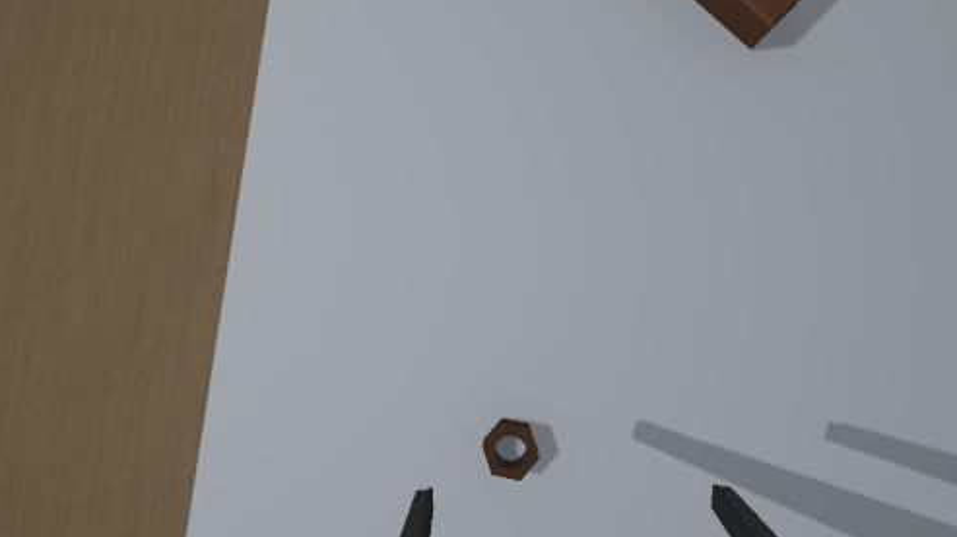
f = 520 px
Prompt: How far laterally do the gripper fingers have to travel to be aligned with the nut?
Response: 1.4 cm left

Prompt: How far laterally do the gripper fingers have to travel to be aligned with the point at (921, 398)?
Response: 14.9 cm right

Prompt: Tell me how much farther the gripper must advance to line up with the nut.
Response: ~6.7 cm

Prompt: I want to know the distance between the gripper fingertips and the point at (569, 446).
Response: ~8.1 cm

